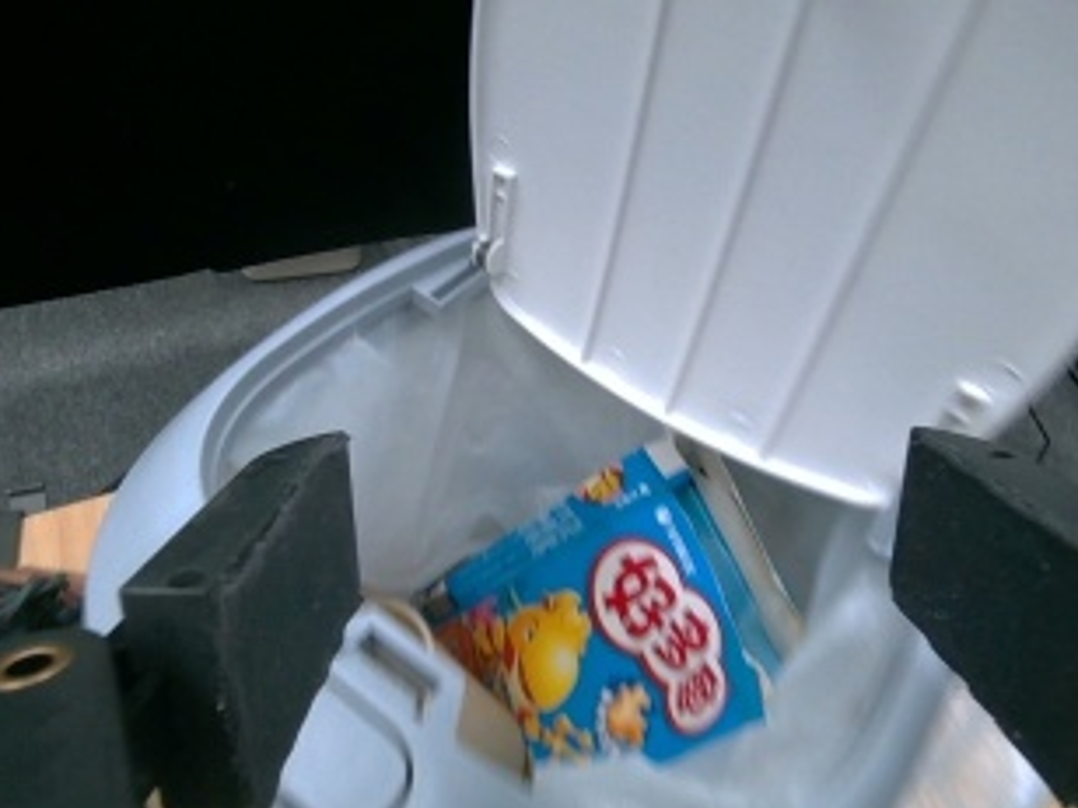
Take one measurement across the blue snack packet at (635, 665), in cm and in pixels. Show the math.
Actual span: about 10.5 cm
Opposite edges: (540, 519), (691, 751)
Span in pixels = sqrt((691 - 540)^2 + (751 - 519)^2) = 277 px
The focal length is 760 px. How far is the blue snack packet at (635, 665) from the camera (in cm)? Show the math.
Distance from the camera = focal length * actual span / span in pixels = 760 * 10.5 / 277 = 28.8 cm
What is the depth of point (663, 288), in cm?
22.3
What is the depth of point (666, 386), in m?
0.239
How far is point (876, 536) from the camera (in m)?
0.208
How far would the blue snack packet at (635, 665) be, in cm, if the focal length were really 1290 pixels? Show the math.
Distance from the camera = focal length * actual span / span in pixels = 1290 * 10.5 / 277 = 48.9 cm
